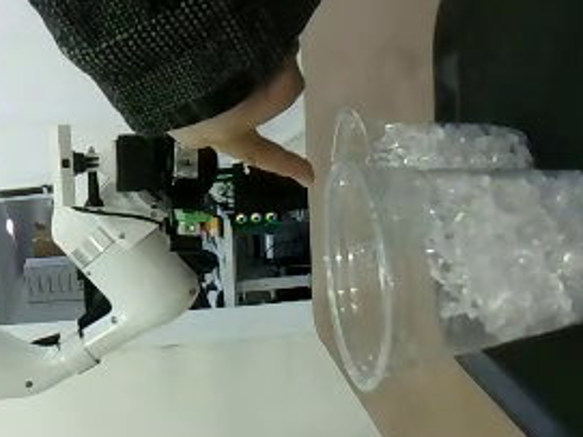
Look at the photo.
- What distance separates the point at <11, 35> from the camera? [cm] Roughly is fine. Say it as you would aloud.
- one hundred ninety-three centimetres
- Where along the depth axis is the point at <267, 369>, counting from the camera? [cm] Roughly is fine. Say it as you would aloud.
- one hundred thirty-eight centimetres
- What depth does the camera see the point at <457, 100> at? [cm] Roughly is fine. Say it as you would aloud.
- fifty-eight centimetres
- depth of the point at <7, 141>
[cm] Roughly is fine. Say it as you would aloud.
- one hundred ninety-eight centimetres
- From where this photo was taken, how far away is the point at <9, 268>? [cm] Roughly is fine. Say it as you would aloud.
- three hundred seventy-five centimetres
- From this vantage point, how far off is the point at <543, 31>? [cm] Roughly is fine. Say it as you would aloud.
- forty-five centimetres
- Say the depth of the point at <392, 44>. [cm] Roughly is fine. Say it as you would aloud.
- seventy-eight centimetres
